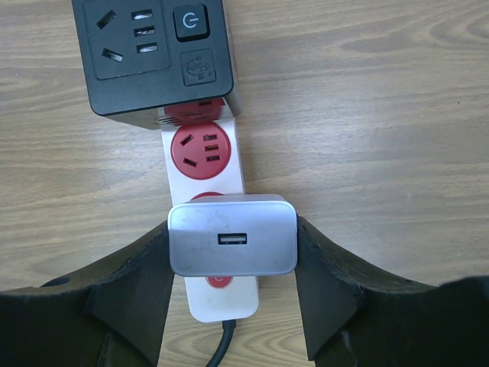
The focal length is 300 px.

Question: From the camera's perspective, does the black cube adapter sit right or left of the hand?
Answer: left

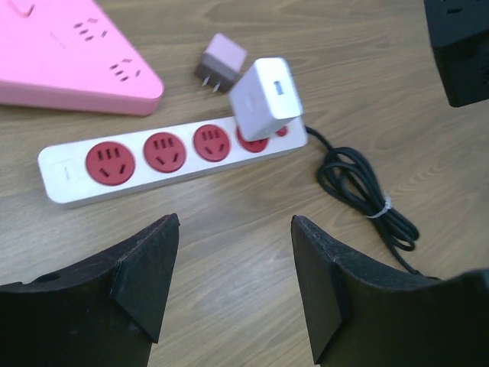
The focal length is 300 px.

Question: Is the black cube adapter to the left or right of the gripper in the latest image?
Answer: right

